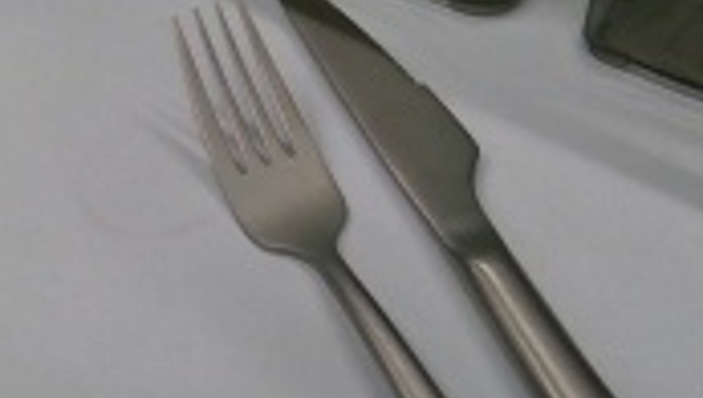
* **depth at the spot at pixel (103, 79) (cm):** 23
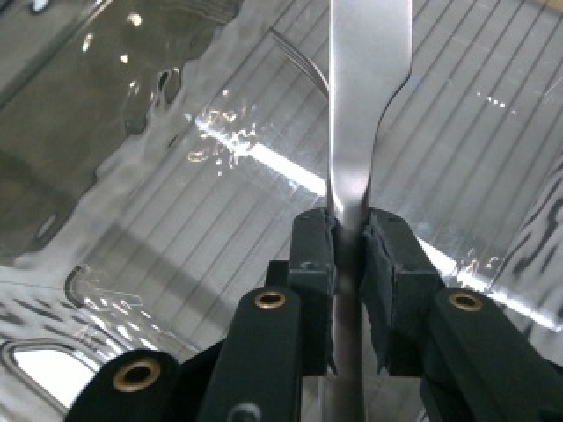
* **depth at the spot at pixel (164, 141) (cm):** 17
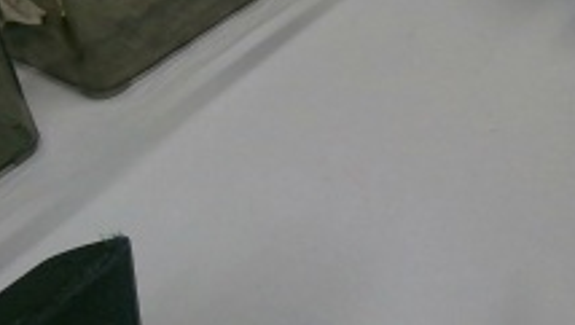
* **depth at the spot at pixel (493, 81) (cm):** 25
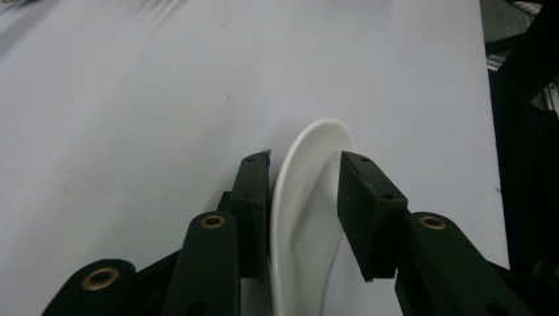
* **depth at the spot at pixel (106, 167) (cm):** 11
